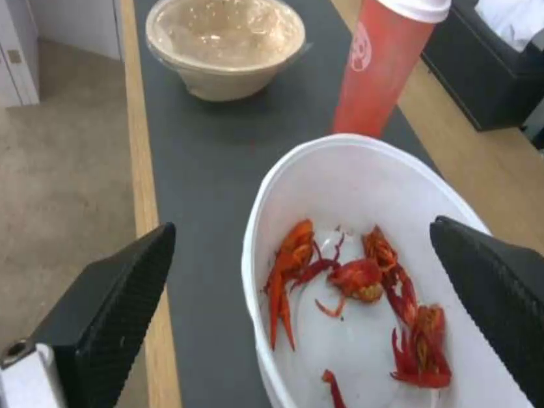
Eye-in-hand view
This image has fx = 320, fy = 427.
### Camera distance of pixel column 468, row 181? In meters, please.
Around 0.483 m.

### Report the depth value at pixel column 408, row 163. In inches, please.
Around 12.6 in.

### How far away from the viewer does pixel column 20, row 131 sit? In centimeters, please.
Around 128.3 cm.

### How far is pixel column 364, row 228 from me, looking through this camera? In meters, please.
Around 0.363 m.

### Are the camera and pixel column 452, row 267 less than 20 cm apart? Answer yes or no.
Yes.

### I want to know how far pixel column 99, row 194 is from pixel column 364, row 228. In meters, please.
Around 1.166 m.

